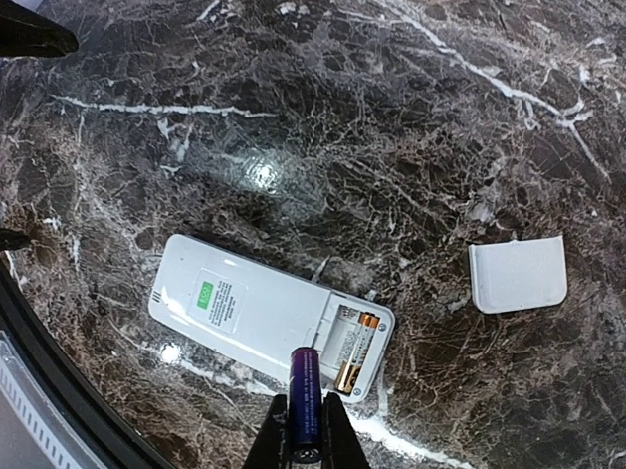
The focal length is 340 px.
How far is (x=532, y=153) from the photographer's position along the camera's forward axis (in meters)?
0.170

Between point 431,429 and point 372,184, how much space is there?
14.2 centimetres

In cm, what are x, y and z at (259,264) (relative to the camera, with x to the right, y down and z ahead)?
(-2.8, 1.6, 17.9)

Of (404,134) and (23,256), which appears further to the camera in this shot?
(23,256)

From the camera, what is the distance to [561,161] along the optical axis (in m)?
0.165

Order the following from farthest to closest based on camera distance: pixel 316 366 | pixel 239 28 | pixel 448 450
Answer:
pixel 239 28, pixel 448 450, pixel 316 366

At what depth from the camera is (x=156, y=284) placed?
18.8cm

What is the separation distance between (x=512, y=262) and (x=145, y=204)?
0.767 feet

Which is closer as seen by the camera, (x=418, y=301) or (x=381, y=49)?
(x=418, y=301)

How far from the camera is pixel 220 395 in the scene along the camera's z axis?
0.188m

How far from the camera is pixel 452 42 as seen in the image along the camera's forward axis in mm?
190

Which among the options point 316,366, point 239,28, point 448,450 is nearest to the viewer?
point 316,366

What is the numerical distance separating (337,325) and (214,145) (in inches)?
5.42

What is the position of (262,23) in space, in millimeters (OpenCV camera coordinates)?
(-38, -160, 223)

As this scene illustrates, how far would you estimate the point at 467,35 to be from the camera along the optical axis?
189 mm

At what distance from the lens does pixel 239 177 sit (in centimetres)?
20.6

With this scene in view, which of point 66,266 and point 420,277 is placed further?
point 66,266

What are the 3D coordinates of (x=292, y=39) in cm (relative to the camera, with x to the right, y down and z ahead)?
(-1.4, -13.8, 21.5)

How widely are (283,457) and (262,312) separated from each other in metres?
0.109

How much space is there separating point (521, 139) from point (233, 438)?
253mm

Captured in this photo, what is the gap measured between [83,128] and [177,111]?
111 millimetres

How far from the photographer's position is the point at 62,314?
225mm

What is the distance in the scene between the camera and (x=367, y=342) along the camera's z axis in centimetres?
16.3
